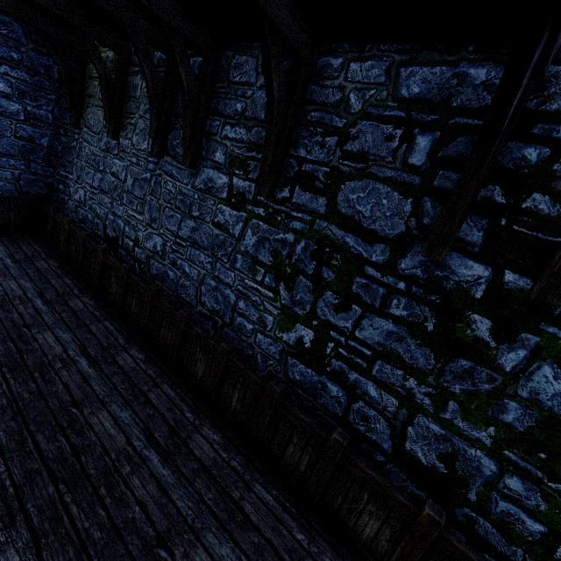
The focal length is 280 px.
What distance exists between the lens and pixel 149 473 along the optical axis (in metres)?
3.13

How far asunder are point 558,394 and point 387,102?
3.11 m

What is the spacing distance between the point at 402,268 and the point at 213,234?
2.90 metres

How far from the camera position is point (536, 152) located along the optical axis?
2318 mm

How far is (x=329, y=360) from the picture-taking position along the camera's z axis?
349 cm

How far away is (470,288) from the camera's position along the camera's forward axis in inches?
103

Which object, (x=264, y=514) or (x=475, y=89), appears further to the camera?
(x=264, y=514)

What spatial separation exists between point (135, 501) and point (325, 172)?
162 inches

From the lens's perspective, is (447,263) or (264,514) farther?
(264,514)

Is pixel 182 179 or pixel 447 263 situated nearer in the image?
pixel 447 263

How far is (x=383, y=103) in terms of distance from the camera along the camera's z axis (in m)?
2.96

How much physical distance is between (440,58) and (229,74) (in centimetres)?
287

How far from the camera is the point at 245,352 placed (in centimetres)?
426

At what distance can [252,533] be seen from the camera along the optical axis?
2.92 m

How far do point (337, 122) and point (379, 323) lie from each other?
2365mm

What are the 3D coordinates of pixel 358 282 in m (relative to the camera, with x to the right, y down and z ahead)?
(0.89, 0.03, 3.22)

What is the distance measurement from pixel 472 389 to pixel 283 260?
248 centimetres

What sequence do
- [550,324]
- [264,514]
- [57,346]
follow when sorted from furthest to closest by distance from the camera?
[57,346] > [264,514] > [550,324]

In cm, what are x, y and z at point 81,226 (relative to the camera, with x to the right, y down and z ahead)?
(-515, -139, 725)

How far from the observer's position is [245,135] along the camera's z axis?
4027 millimetres

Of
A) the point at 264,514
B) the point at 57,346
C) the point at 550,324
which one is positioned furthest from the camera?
the point at 57,346

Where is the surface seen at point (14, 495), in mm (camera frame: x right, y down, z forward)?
(-2447, 1979, 2580)

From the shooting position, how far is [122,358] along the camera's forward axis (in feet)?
15.2
